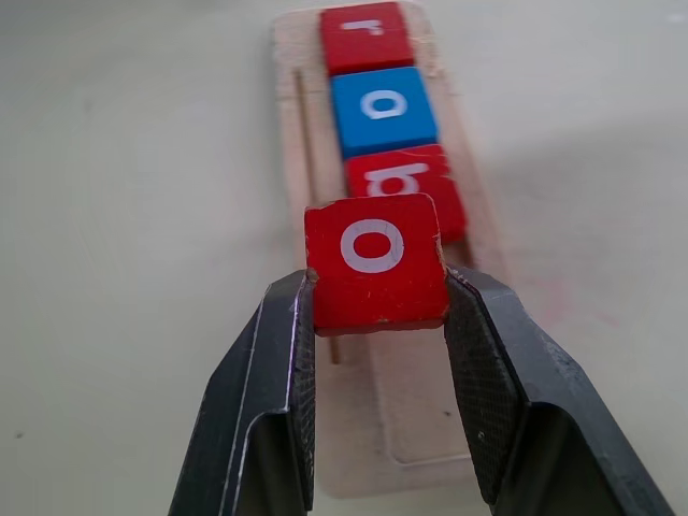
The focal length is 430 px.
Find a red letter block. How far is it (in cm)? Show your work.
Pixel: (376, 262)
Edges: (310, 269), (442, 259)
Apparent size = √((442 - 310)² + (269 - 259)²) = 132 px
Physical size ≈ 3.0 cm
Depth = focal length · physical size / apparent size = 430 · 3.0 / 132 = 9.8 cm
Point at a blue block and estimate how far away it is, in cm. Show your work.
Pixel: (383, 112)
Edges: (336, 118), (427, 102)
Apparent size = √((427 - 336)² + (118 - 102)²) = 92 px
Physical size ≈ 3.1 cm
Depth = focal length · physical size / apparent size = 430 · 3.1 / 92 = 14.5 cm
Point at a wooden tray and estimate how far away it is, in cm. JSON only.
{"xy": [388, 424], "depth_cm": 10.7}
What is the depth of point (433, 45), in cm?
16.1
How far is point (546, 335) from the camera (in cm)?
6.8
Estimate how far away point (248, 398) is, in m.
0.061
